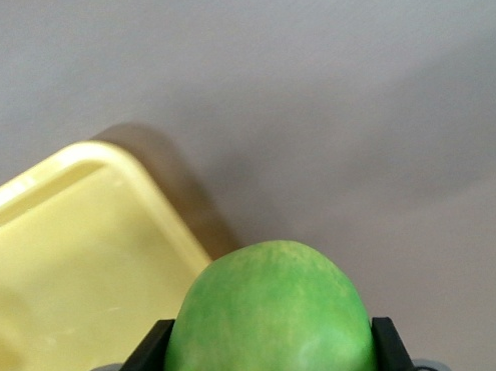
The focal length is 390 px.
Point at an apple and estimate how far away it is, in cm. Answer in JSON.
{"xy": [270, 350], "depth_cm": 11.8}
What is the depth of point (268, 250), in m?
0.150
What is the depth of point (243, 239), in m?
0.312
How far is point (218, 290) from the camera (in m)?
0.136
